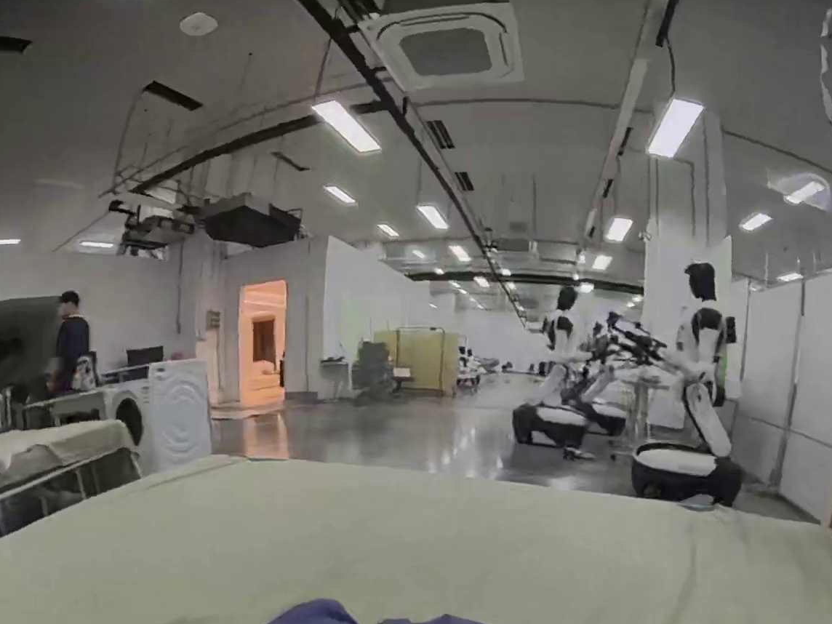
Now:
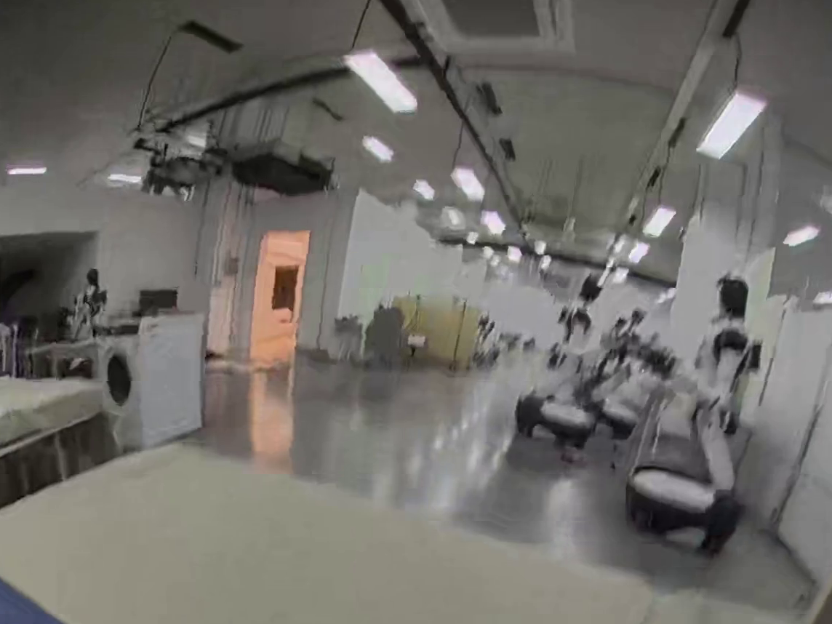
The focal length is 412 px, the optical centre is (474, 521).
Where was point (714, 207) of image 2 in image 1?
[669, 206]
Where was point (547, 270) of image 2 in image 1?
[515, 293]
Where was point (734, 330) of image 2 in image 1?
[708, 309]
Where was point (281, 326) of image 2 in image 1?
[264, 377]
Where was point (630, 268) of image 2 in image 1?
[596, 279]
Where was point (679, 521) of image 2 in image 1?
[686, 490]
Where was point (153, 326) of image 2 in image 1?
[160, 369]
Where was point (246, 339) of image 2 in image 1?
[235, 389]
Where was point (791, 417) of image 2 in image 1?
[773, 386]
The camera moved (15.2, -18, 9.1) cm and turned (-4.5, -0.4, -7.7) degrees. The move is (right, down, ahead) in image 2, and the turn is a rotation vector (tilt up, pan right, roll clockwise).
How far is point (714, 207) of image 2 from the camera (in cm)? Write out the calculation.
In image 1: (669, 206)
Lens distortion: too large to triangulate
Depth by eye ≈ 375.1 cm
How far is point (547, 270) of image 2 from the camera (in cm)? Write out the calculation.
In image 1: (515, 293)
Lens distortion: too large to triangulate
Depth by eye ≈ 637.6 cm
